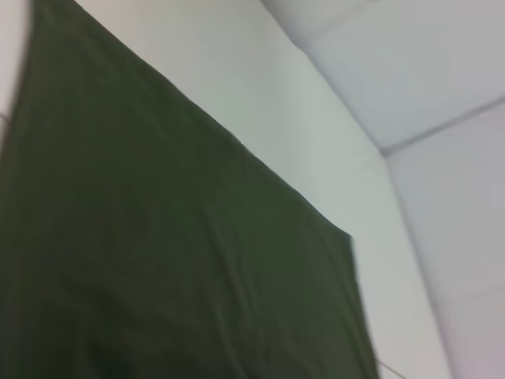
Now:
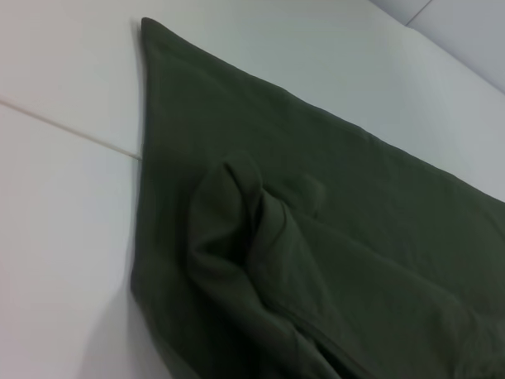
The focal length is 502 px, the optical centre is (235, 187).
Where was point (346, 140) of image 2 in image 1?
[216, 142]
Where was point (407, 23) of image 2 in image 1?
[295, 41]
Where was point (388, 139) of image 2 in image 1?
[253, 149]
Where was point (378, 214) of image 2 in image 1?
[227, 217]
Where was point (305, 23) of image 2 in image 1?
[205, 19]
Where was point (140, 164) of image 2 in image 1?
[6, 124]
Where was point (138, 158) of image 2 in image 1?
[4, 117]
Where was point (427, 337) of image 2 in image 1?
[240, 333]
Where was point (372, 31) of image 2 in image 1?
[265, 43]
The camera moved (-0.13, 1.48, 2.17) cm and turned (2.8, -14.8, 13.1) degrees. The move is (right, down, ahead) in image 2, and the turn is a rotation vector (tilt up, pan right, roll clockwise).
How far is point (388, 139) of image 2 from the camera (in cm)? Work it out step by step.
In image 1: (253, 149)
Lens distortion: small
Without the rotation = (253, 149) rotated by (-2.8, 14.8, -13.1) degrees = (379, 154)
Disparity in y = 154 - 139 = 15 px
Pixels from centre = 154 - 187 = -33 px
Depth = (focal length * move down - pixels from centre * move ahead) / disparity = (502 * 1.48 - (-33) * 2.17) / 15 = (742.96 - (-71.61)) / 15 = 814.57 / 15 = 54.3 cm
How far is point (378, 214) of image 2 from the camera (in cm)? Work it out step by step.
In image 1: (227, 217)
Lens distortion: small
Without the rotation = (227, 217) rotated by (-2.8, 14.8, -13.1) degrees = (368, 229)
Disparity in y = 229 - 214 = 15 px
Pixels from centre = 229 - 187 = 42 px
Depth = (focal length * move down - pixels from centre * move ahead) / disparity = (502 * 1.48 - 42 * 2.17) / 15 = (742.96 - 91.14) / 15 = 651.82 / 15 = 43.5 cm
